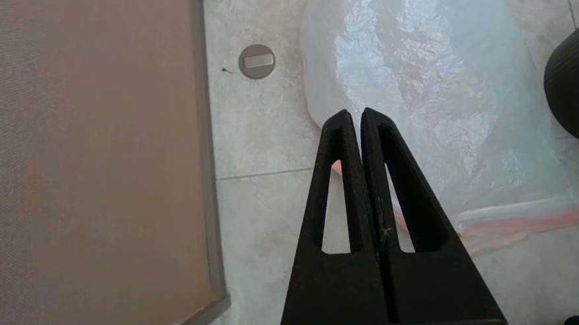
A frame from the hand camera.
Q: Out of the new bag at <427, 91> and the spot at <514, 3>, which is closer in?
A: new bag at <427, 91>
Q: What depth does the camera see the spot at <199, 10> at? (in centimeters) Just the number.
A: 69.3
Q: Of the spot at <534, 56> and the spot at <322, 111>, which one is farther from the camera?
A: spot at <534, 56>
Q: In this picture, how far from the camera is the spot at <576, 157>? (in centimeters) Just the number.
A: 63.3
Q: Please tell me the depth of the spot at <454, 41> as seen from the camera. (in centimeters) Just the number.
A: 53.1
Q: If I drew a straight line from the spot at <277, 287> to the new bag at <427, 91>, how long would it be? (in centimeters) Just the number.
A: 34.8
